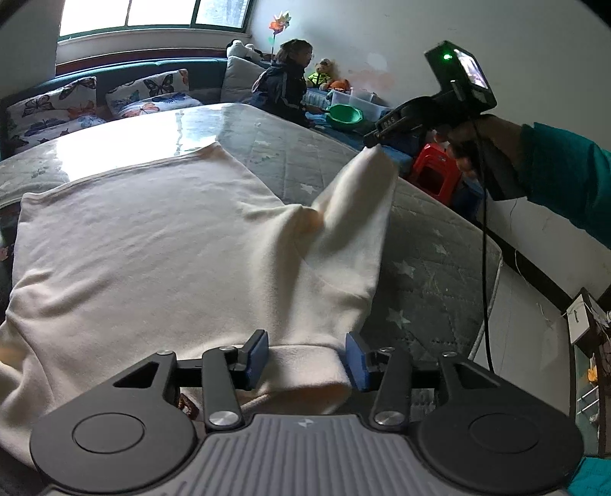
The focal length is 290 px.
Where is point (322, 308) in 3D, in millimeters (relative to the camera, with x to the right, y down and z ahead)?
(11, 29, 198)

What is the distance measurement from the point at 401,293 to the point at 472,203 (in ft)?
6.020

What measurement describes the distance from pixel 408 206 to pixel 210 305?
318 mm

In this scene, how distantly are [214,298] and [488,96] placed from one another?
0.326 m

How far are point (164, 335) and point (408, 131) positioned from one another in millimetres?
306

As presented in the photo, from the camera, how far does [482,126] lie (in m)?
0.220

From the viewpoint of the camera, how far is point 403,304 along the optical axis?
234 millimetres

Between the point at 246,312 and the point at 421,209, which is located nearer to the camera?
the point at 246,312

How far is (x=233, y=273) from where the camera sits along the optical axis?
8.24 inches

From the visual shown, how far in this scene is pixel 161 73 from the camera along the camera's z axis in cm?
137.3

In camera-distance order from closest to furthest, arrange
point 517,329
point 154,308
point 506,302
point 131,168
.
point 154,308, point 131,168, point 517,329, point 506,302

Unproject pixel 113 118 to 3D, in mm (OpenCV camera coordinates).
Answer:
(-1178, -902, 1247)

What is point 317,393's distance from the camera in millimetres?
141

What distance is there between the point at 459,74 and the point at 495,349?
140.4 centimetres

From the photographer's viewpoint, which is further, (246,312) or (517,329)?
(517,329)

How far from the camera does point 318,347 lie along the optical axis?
167mm

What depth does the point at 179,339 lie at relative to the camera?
157 millimetres

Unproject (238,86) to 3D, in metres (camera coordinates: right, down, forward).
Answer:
(-0.529, -1.393, 1.815)

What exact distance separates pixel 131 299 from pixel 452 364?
0.190 metres

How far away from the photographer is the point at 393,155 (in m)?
1.651

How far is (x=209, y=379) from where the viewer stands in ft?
0.256

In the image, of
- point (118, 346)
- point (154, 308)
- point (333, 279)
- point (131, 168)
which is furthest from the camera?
point (131, 168)

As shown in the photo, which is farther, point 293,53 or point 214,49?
point 214,49
